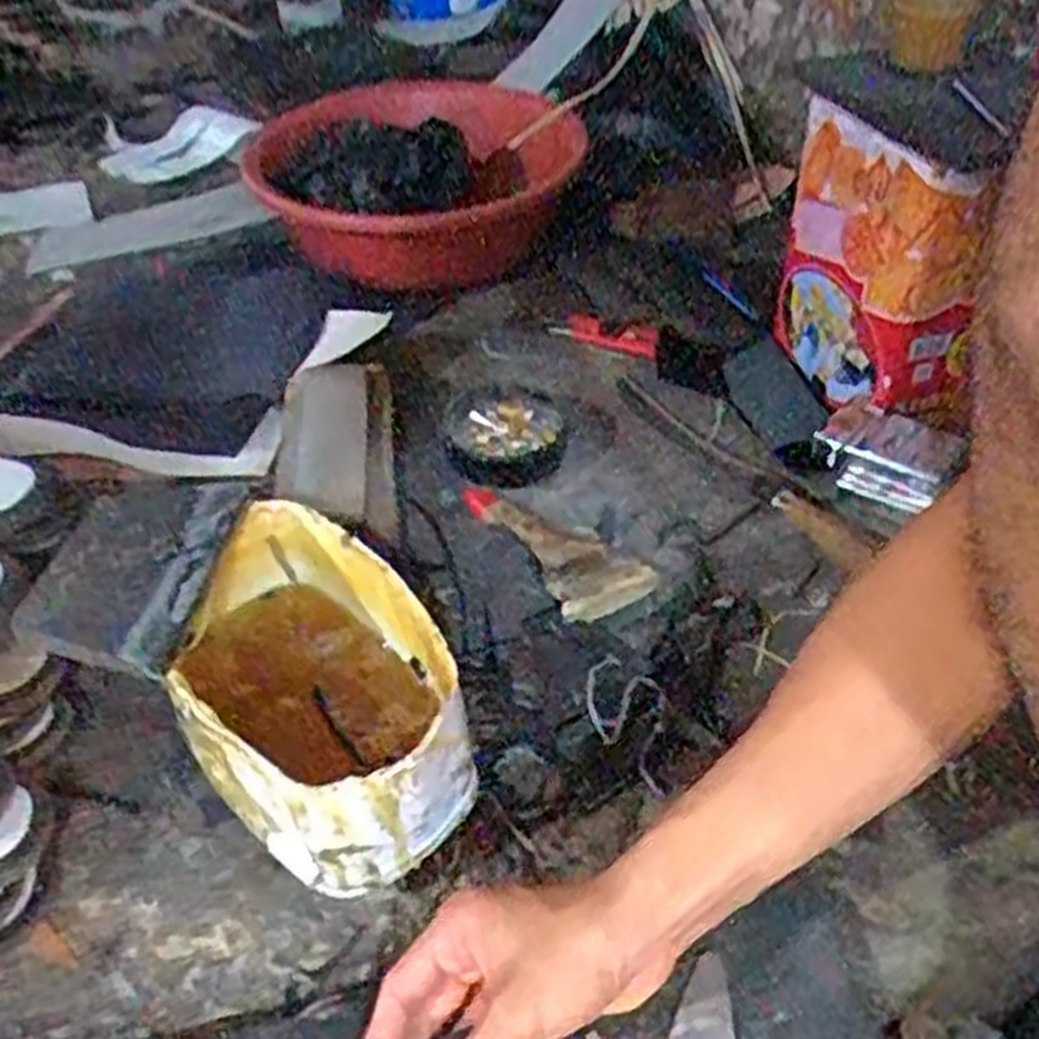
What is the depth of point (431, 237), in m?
1.00
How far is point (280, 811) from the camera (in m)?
0.50
